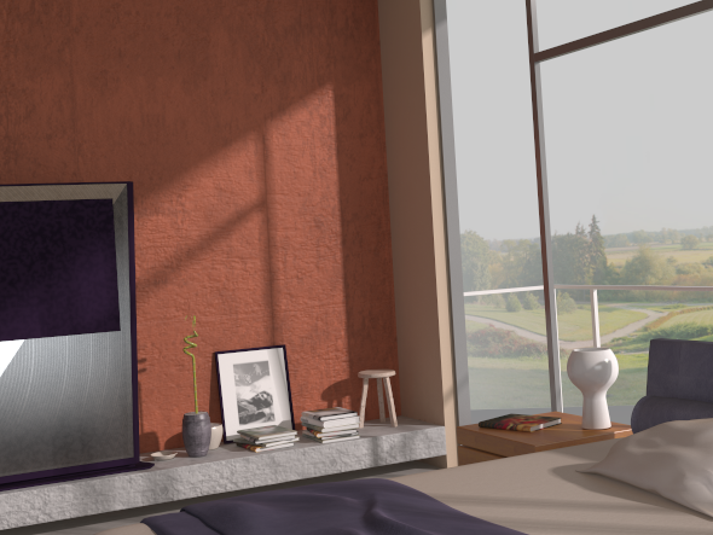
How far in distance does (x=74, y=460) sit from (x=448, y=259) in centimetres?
248

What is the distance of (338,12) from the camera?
7048mm

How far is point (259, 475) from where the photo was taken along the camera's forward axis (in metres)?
6.18

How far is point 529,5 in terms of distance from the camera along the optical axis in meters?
5.82

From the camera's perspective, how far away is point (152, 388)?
652 centimetres

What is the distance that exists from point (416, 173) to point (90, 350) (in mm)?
2290

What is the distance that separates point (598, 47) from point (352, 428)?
59.3ft

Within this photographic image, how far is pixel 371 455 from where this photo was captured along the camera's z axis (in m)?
6.49

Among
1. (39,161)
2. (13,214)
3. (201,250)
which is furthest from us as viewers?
(201,250)

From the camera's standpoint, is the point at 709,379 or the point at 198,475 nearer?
the point at 709,379

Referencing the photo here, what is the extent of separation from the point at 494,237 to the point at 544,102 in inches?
125

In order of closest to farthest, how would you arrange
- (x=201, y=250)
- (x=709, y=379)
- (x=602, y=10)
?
(x=709, y=379), (x=201, y=250), (x=602, y=10)

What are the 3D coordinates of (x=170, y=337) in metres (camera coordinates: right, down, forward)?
(-1.11, 0.42, 6.56)

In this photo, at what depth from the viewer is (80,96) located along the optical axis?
6332 millimetres

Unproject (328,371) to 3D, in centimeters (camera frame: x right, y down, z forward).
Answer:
(-18, 67, 700)

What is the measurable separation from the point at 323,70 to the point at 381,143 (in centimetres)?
62

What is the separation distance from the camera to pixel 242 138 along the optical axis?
676cm

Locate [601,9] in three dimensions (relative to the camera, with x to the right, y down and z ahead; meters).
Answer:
(5.32, -5.62, 22.75)

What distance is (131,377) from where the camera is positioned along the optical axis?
19.7ft

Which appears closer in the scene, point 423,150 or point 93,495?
point 93,495

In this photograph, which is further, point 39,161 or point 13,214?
point 39,161

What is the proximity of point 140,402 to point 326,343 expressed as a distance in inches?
48.7

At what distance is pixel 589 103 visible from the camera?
22882mm
